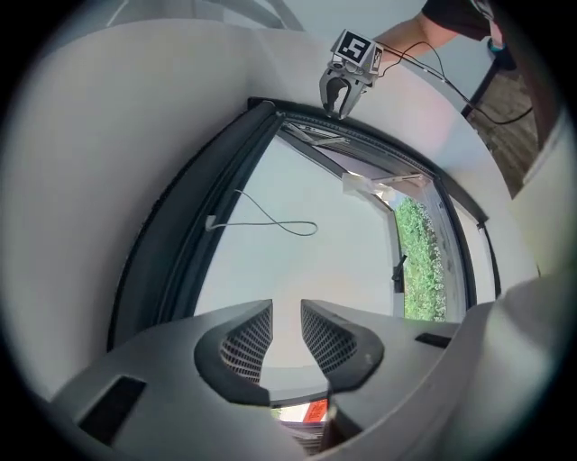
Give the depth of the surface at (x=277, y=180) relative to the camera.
41.4 centimeters
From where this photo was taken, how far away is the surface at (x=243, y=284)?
27.1 centimeters
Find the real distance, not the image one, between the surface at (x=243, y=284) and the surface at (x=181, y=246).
15.7 centimeters
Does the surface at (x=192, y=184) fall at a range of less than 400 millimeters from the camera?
yes
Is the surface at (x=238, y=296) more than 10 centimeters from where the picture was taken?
yes
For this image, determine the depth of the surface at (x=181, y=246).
15.8 centimeters
